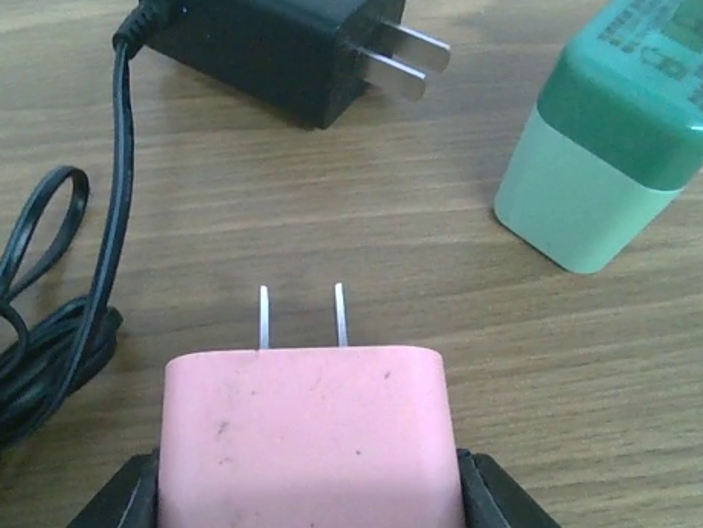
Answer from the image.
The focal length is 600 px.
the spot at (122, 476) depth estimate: 7.9cm
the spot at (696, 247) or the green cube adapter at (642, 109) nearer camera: The green cube adapter at (642, 109)
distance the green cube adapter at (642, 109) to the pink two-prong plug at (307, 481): 6.9cm
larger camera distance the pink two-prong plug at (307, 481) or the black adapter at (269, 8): The black adapter
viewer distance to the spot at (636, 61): 8.9cm
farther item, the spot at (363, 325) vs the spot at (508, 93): The spot at (508, 93)
